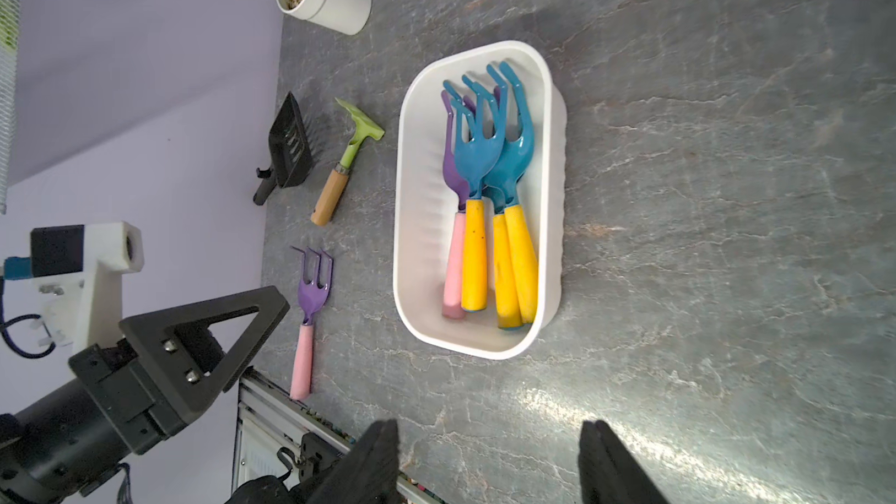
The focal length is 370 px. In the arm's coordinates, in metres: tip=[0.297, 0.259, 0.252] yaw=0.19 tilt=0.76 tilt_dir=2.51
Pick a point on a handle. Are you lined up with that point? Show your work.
Handle: pixel (454, 269)
Going straight down, the gripper lands at: (649, 322)
Gap right in the picture ≈ -0.174 m
Gap up in the picture ≈ 0.036 m
Picture right, in the arm's axes = (cos(yaw), sin(yaw)) = (cos(0.19), sin(0.19)) = (0.982, 0.189)
Picture up, in the arm's axes = (-sin(yaw), cos(yaw)) = (-0.189, 0.982)
Move = gap right × picture right + gap up × picture up = -0.174 × (0.982, 0.189) + 0.036 × (-0.189, 0.982) = (-0.178, 0.002) m
New position = tip + move = (0.297, 0.259) + (-0.178, 0.002) = (0.119, 0.261) m
Length of the move = √((-0.178)² + 0.002²) = 0.178 m
Lined up (within 0.02 m)? 0.178 ≥ 0.02, so no
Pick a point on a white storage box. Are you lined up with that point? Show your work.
White storage box: pixel (425, 203)
Going straight down, the gripper lands at: (649, 322)
Gap right in the picture ≈ -0.210 m
Gap up in the picture ≈ 0.099 m
Picture right, in the arm's axes = (cos(yaw), sin(yaw)) = (cos(0.19), sin(0.19)) = (0.982, 0.189)
Picture up, in the arm's axes = (-sin(yaw), cos(yaw)) = (-0.189, 0.982)
Move = gap right × picture right + gap up × picture up = -0.210 × (0.982, 0.189) + 0.099 × (-0.189, 0.982) = (-0.225, 0.058) m
New position = tip + move = (0.297, 0.259) + (-0.225, 0.058) = (0.072, 0.317) m
Length of the move = √((-0.225)² + 0.058²) = 0.232 m
Lined up (within 0.02 m)? 0.232 ≥ 0.02, so no
